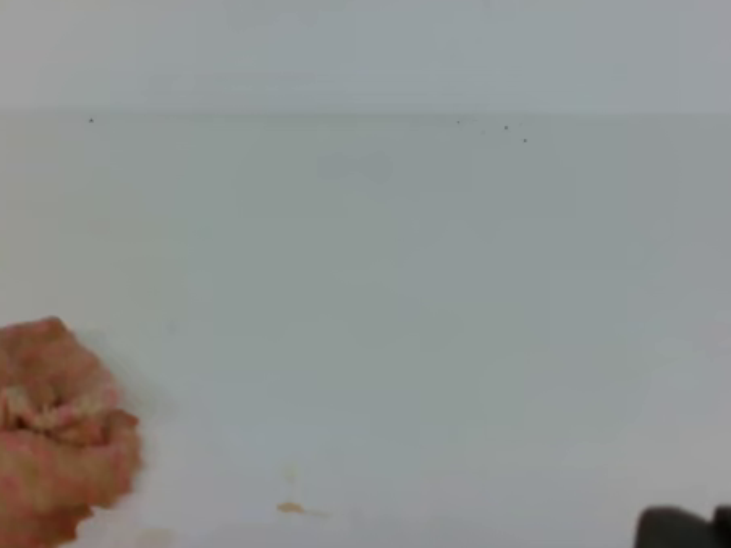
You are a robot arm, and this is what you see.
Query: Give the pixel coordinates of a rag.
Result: (2, 432)
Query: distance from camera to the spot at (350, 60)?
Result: 61.8 centimeters
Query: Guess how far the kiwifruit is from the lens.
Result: I'd need a view that shows the kiwifruit, and this one doesn't.
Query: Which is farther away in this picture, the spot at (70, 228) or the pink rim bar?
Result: I can't spot any pink rim bar.
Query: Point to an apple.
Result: I can't spot any apple.
